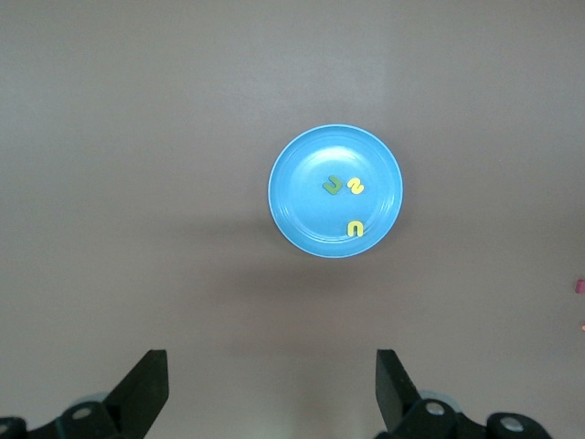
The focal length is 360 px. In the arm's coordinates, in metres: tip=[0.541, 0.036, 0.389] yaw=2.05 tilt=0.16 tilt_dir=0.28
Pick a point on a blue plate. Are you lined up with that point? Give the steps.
Blue plate: pixel (302, 215)
Where the gripper would land: (295, 203)
Error right in the image ≈ 0.009 m
Error up in the image ≈ -0.019 m
Image right, in the arm's axes = (cos(yaw), sin(yaw)) = (cos(2.05), sin(2.05)) = (-0.461, 0.887)
Image up, in the arm's axes = (-sin(yaw), cos(yaw)) = (-0.887, -0.461)
Move = error right * image right + error up * image up = 0.009 * (-0.461, 0.887) + (-0.019) * (-0.887, -0.461) = (0.013, 0.017) m
New position = tip + move = (0.541, 0.036) + (0.013, 0.017) = (0.554, 0.053) m
Length of the move = sqrt(0.013^2 + 0.017^2) = 0.021 m
Lined up (within 0.02 m)? 0.021 >= 0.02, so no
